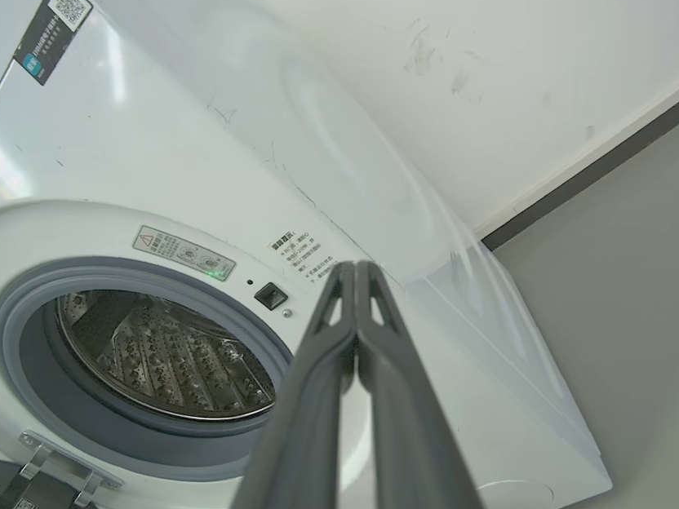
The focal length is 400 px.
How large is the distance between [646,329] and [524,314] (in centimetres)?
18.9

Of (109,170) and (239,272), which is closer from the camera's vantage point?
(109,170)

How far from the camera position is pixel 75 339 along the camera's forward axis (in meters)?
0.557

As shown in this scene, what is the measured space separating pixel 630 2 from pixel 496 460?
2.710ft

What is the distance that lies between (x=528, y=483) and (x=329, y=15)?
2.745 feet

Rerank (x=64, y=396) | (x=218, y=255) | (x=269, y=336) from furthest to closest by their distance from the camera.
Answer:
(x=64, y=396) → (x=269, y=336) → (x=218, y=255)

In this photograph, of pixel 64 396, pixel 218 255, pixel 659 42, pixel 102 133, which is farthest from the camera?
pixel 659 42

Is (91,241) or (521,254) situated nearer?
(91,241)

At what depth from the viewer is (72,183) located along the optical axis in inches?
11.79

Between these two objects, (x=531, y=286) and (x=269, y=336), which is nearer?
(x=269, y=336)

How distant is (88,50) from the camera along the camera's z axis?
0.252 m

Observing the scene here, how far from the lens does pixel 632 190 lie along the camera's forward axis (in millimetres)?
775

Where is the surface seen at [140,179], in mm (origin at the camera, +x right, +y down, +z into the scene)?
(-143, -55, 293)

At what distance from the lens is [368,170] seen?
0.488 m

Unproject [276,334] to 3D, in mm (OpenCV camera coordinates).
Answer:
(-61, 77, 392)

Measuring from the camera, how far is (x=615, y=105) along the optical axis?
788 mm

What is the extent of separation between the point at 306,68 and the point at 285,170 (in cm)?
33.7

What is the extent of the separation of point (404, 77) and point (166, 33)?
24.85 inches

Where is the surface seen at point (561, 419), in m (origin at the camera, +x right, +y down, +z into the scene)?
(0.259, 0.194, 0.460)

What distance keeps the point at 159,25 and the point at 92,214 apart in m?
0.157

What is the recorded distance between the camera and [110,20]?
0.243 metres

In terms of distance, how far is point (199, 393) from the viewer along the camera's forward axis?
0.747 metres

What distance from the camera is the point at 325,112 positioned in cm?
49.3
